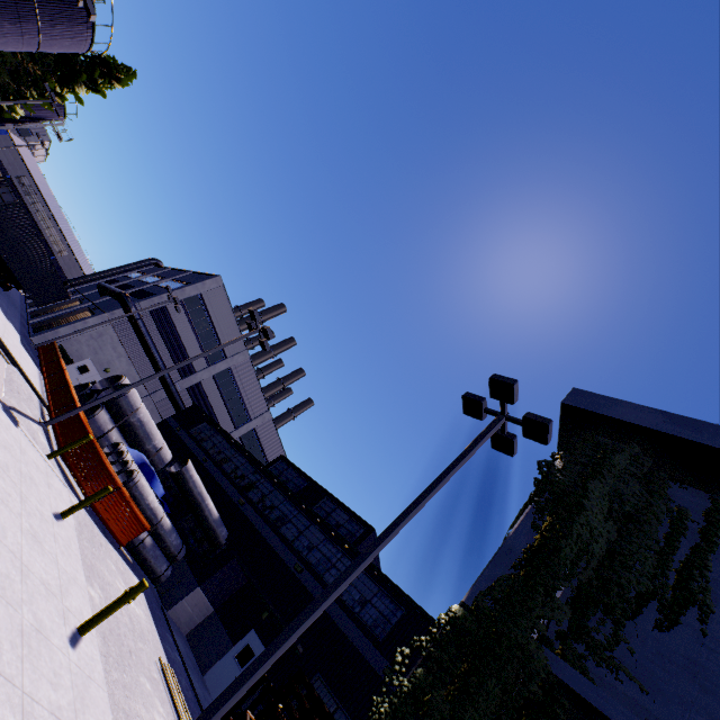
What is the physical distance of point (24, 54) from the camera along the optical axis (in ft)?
97.3

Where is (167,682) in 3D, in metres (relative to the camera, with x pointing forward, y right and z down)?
(10.31, -5.53, 9.23)

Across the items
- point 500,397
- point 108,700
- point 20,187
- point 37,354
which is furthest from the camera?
point 20,187

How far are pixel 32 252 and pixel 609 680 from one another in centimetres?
3568

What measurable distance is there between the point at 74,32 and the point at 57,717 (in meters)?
35.5

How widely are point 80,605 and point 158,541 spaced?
11.5 metres

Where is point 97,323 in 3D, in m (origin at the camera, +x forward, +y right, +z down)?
(29.03, -21.18, -2.95)

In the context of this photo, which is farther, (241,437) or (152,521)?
(241,437)

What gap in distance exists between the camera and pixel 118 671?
784 centimetres

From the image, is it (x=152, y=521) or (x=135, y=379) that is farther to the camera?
(x=135, y=379)

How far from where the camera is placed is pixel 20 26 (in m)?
21.9

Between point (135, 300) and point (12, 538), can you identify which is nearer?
point (12, 538)

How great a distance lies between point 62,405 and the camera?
1673 cm

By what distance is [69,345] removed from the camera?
2833 cm

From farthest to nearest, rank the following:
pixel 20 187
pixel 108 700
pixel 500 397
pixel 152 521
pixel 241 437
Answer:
pixel 20 187, pixel 241 437, pixel 152 521, pixel 500 397, pixel 108 700

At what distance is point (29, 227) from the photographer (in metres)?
23.8

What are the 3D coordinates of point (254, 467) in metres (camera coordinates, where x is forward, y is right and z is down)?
(24.00, -7.01, 7.16)

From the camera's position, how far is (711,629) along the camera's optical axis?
5.24 metres

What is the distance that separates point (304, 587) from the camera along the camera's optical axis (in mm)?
16156

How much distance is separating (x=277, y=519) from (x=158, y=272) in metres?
38.1

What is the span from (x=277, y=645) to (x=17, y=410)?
12.3 m

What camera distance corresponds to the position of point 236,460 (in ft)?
82.4

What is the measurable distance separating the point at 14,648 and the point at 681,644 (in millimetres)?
9095
